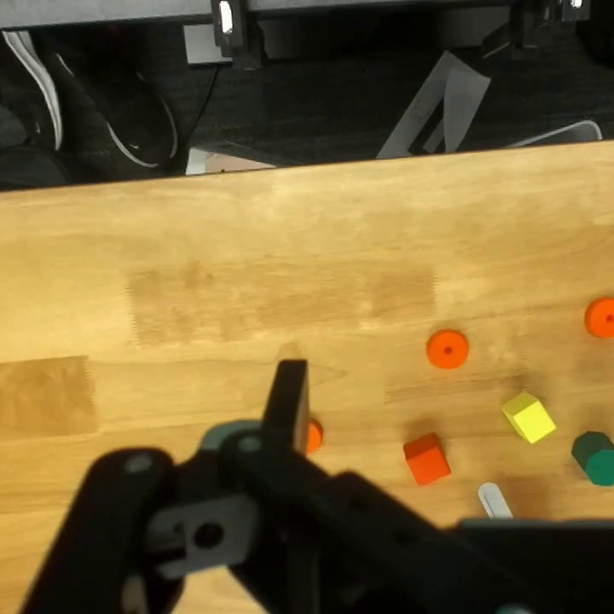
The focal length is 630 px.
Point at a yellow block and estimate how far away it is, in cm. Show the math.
Location: (530, 418)
Edges: (514, 396), (542, 437)
Size in pixels = √((542 − 514)² + (437 − 396)²) = 50 px
Real size ≈ 4.4 cm
Depth = focal length × real size / size in pixels = 630 × 4.4 / 50 = 55.4 cm
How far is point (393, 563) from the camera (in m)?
0.08
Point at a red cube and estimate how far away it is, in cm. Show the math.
Location: (427, 461)
Edges: (418, 438), (434, 482)
Size in pixels = √((434 − 418)² + (482 − 438)²) = 47 px
Real size ≈ 4.2 cm
Depth = focal length × real size / size in pixels = 630 × 4.2 / 47 = 56.3 cm
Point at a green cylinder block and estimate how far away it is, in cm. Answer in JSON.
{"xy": [601, 461], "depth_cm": 57.0}
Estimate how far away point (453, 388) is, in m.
0.58
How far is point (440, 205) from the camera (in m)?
0.54
